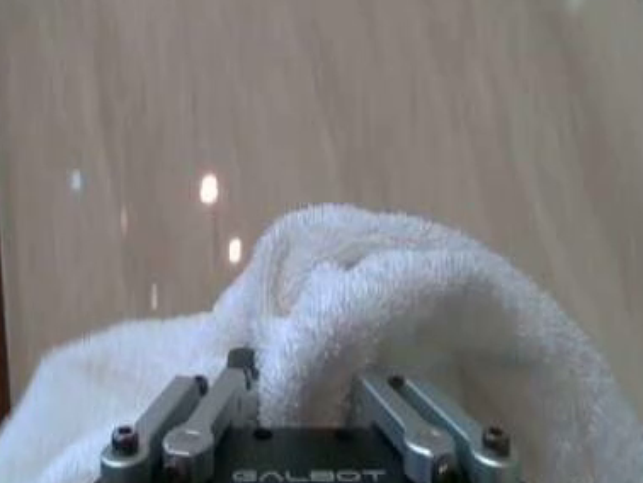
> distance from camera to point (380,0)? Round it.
39 centimeters
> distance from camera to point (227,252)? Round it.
35 centimeters
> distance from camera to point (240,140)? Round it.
37 centimeters
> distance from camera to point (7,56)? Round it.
37 centimeters
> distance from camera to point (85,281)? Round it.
35 centimeters
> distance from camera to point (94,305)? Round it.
35 centimeters
